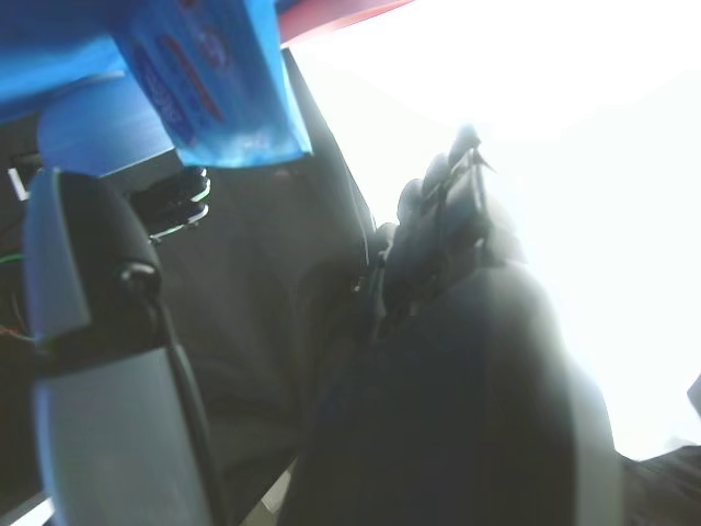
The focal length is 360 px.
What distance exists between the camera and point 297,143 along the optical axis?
0.468 ft
